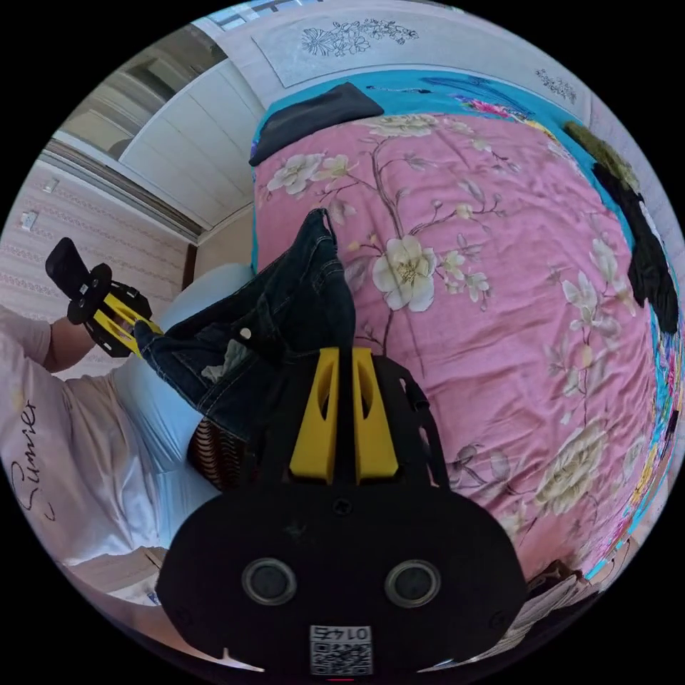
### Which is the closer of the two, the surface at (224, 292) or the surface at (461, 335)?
the surface at (461, 335)

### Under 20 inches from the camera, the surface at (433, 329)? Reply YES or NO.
YES

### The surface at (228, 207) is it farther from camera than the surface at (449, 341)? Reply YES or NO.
YES

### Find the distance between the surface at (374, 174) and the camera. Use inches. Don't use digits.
ten inches

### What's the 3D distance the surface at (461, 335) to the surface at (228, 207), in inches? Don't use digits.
sixty-five inches

